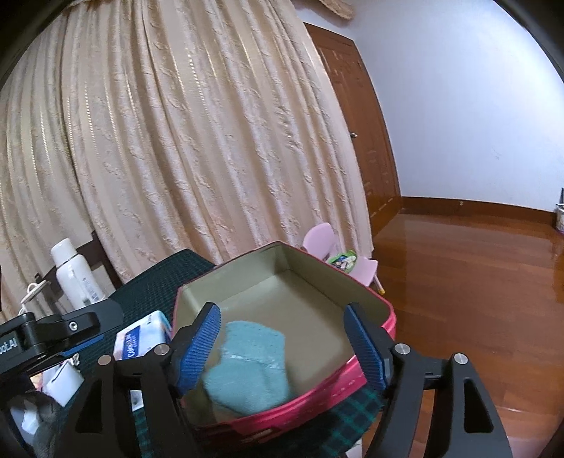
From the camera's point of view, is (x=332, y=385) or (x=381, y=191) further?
(x=381, y=191)

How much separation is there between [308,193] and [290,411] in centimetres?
111.4

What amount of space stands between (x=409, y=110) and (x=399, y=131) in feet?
0.929

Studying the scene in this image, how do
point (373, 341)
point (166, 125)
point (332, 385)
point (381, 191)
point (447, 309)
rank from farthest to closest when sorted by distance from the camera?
point (381, 191) → point (447, 309) → point (166, 125) → point (332, 385) → point (373, 341)

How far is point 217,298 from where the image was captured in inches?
13.16

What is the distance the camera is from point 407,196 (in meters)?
2.134

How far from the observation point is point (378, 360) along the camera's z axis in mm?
67

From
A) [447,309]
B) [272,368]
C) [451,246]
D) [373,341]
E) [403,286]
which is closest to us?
[373,341]

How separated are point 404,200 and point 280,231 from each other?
1845 millimetres

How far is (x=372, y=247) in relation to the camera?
1.563m

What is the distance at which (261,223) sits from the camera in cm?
99.8

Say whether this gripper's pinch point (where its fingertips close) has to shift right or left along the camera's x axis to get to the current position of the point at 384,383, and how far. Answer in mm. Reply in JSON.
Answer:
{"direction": "right", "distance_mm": 34}

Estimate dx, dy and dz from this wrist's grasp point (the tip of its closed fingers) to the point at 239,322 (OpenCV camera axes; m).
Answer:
(-0.039, 0.028, 0.048)

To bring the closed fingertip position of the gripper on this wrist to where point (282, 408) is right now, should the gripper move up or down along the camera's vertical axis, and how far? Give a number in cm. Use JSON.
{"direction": "down", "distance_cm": 6.0}

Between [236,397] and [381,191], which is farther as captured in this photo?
[381,191]

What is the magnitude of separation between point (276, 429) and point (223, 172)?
0.871m

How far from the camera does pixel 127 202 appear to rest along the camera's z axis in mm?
690

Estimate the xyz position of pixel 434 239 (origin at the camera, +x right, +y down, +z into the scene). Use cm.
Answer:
(131.6, -7.0, 155.7)

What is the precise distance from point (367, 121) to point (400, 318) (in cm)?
174.1

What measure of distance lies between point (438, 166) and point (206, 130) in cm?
214.9

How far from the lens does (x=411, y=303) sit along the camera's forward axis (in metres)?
1.103

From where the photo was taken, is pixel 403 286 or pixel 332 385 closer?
pixel 332 385

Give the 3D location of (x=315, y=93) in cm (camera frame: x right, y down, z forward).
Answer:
(19.5, -93.5, 107.0)

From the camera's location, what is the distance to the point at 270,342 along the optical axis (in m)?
0.173

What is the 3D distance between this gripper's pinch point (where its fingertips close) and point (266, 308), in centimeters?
17.4

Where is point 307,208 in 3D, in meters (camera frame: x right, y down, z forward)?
(0.131, -0.216, 1.167)

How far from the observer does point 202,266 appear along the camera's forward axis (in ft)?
1.679
